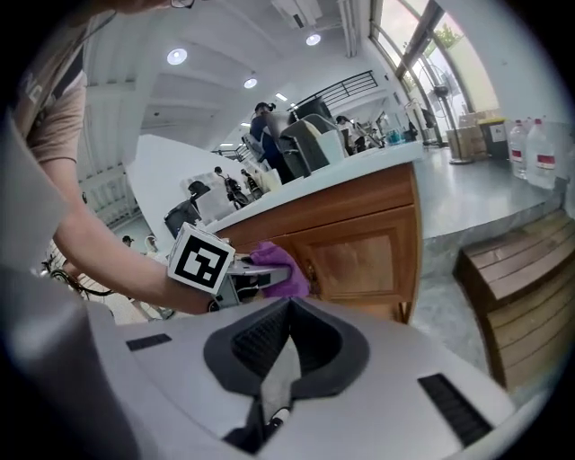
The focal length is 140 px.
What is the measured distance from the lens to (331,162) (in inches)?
18.52

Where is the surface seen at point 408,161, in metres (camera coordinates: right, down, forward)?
(0.172, -0.102, 0.149)

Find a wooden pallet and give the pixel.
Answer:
[522,278]

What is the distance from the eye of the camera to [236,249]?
452mm

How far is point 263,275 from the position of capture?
0.206 meters

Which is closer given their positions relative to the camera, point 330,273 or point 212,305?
point 212,305

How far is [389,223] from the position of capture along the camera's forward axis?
221 millimetres

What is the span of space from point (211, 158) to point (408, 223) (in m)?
5.224

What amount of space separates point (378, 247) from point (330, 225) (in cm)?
11.5

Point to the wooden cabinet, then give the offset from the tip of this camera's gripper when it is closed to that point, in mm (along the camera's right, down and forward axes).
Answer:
(359, 202), offset (131, -104, 121)

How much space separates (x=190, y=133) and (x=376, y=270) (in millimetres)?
6856

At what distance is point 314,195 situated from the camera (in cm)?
25.5

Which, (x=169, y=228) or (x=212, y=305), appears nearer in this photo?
(x=212, y=305)

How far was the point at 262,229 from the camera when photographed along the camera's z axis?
0.355 m

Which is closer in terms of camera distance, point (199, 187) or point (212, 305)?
point (212, 305)

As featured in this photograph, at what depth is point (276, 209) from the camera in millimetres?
306

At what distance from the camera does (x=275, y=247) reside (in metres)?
0.256

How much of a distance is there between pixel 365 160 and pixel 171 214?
2697 millimetres

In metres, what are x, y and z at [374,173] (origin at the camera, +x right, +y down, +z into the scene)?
(0.137, -0.094, 0.194)
